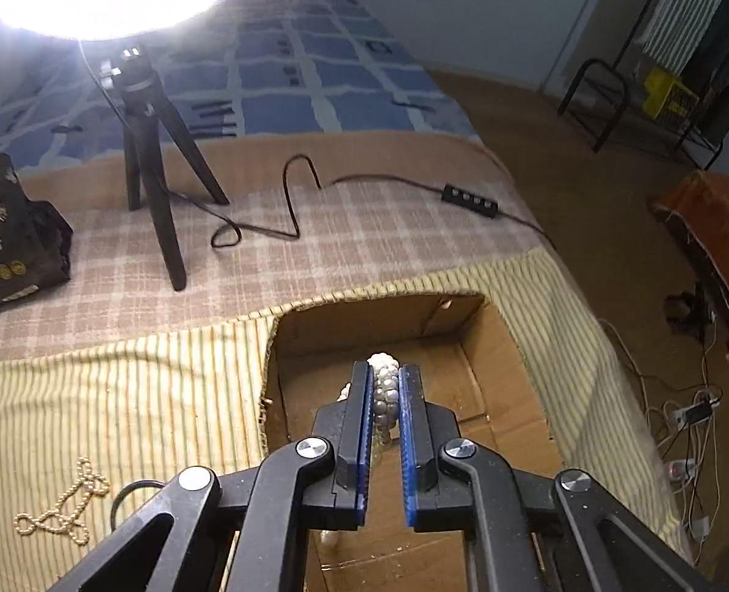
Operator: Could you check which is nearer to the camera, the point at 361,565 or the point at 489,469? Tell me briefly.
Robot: The point at 489,469 is in front.
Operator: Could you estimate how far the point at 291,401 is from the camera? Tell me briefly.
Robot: Estimated at 26.6cm.
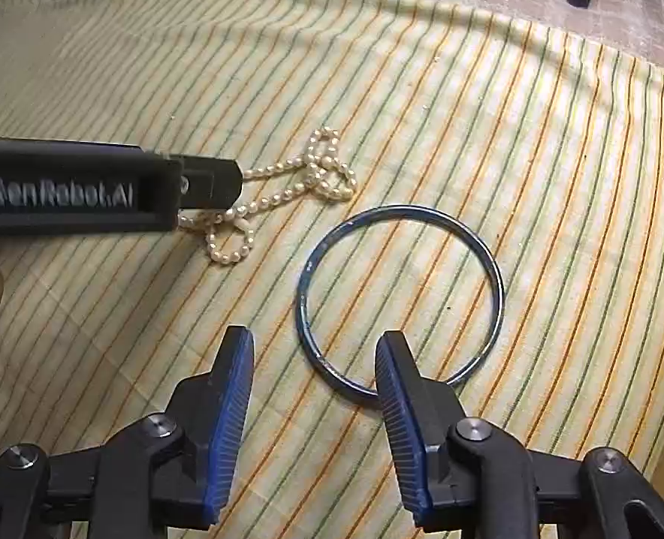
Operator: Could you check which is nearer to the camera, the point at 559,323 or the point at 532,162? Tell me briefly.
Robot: The point at 559,323 is in front.
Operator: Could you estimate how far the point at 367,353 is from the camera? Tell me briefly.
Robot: Estimated at 15.1cm.
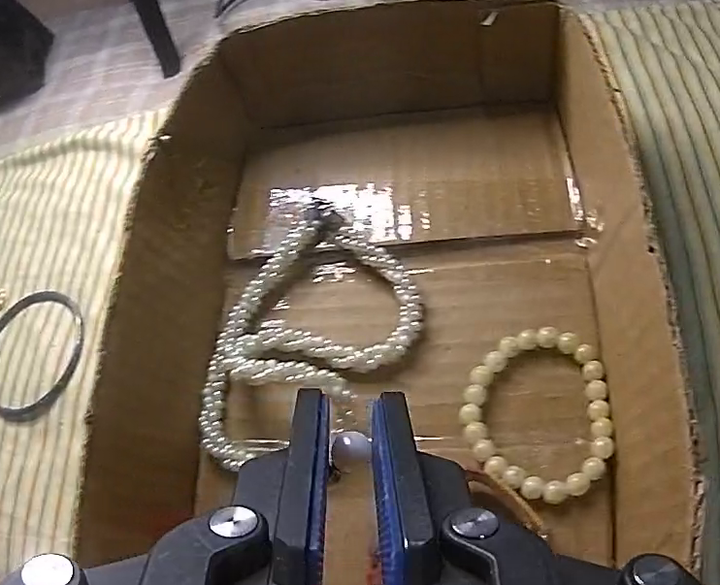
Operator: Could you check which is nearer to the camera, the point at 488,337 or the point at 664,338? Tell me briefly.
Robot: The point at 664,338 is in front.
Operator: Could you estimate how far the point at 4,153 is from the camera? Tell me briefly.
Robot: Estimated at 36.6cm.
